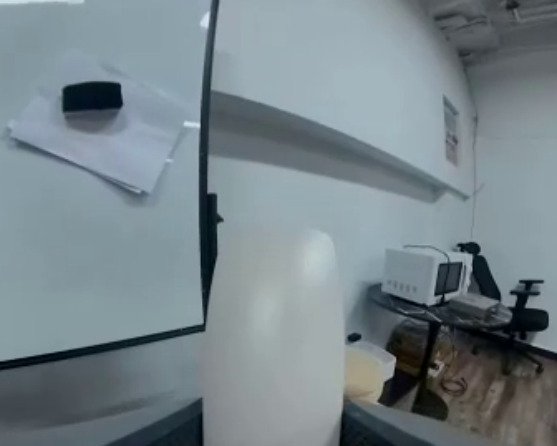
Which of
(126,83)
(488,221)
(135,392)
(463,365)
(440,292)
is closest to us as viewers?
(126,83)

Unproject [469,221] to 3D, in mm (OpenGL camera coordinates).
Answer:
(2064, 113, -2376)

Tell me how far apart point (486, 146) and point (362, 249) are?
7.200 ft

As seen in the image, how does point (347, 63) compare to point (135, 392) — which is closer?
point (135, 392)

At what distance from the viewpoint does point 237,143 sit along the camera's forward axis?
965mm

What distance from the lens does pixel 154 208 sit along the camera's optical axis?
1.651 feet

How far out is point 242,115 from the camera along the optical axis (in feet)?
3.048

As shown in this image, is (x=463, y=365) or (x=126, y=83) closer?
(x=126, y=83)

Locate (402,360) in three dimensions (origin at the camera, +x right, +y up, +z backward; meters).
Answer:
(0.935, -0.983, -1.553)

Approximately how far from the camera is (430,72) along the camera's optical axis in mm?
1738

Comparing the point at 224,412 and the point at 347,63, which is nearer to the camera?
the point at 224,412

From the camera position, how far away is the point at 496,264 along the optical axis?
6.891 ft

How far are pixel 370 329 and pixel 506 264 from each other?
71.92 inches

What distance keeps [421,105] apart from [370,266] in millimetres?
1180

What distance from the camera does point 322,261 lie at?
0.293 feet

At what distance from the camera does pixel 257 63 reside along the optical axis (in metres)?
0.836

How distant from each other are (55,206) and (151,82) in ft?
1.039

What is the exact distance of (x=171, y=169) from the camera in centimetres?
52.4

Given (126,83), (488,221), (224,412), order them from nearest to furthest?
(224,412), (126,83), (488,221)

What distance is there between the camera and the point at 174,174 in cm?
52.8

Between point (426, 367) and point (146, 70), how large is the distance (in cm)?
179.3

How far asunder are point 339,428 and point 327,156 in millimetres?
1276

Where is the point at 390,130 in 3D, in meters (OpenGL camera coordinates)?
(0.599, 0.526, -1.324)
